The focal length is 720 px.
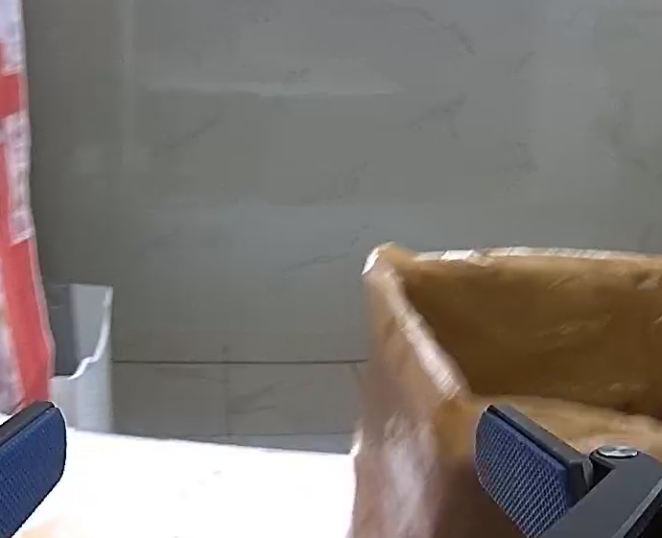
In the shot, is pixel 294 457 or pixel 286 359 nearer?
pixel 294 457

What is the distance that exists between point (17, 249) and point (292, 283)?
35.54 inches

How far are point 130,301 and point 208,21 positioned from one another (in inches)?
25.07

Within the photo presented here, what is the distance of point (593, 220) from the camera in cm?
167.0

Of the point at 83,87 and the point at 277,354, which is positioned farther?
the point at 277,354

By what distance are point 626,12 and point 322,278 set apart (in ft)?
3.06

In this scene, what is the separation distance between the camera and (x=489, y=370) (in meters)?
0.45

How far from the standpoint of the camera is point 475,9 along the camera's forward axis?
1424 mm

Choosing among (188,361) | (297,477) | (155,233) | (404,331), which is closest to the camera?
(404,331)

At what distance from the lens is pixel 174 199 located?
1.49 metres

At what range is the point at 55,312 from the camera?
1157 millimetres

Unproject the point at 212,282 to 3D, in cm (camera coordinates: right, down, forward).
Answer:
(-26.1, 3.0, 157.5)

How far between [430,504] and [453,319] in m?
0.18

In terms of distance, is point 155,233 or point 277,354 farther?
point 277,354

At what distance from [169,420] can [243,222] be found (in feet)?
1.67

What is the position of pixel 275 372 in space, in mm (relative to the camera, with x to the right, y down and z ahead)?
(-127, 241, 1660)

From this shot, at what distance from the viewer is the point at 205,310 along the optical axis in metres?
1.60

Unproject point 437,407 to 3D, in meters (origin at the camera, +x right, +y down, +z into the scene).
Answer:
(0.040, 0.052, 0.264)

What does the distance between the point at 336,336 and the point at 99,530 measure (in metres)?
1.22

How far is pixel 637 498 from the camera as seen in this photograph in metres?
0.09

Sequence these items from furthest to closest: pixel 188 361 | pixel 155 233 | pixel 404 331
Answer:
pixel 188 361
pixel 155 233
pixel 404 331

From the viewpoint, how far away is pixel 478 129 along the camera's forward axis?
1.53m

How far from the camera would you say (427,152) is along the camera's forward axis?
1.54 meters
